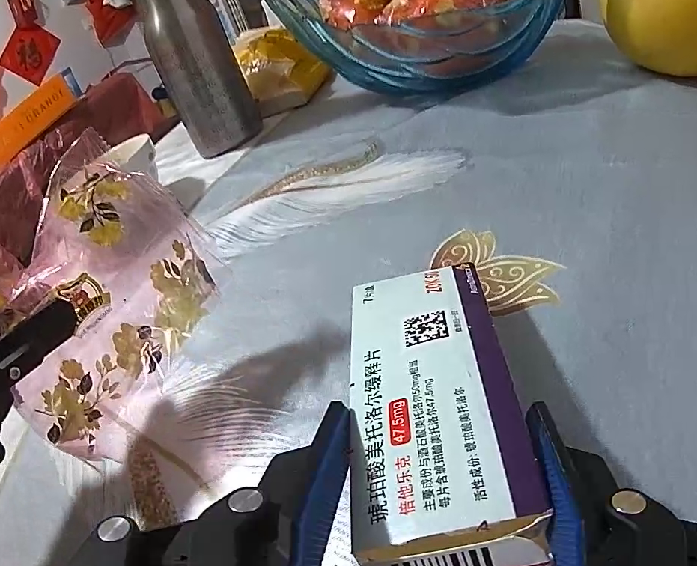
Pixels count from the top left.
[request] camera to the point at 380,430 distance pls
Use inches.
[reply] 4.1 inches
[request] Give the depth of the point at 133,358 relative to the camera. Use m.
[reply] 0.144 metres
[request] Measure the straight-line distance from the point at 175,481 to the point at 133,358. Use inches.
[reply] 1.8 inches
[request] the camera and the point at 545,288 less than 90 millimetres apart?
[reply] no
